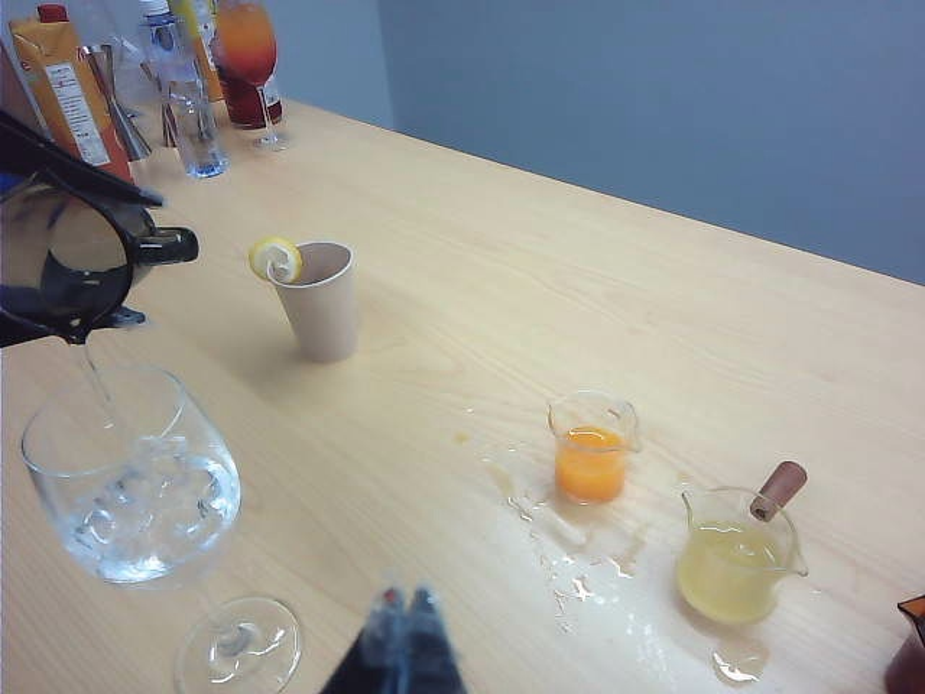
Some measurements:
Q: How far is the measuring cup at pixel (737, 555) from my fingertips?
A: Roughly 370 mm.
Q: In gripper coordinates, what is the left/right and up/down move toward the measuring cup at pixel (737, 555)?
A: Right by 170 mm; down by 243 mm.
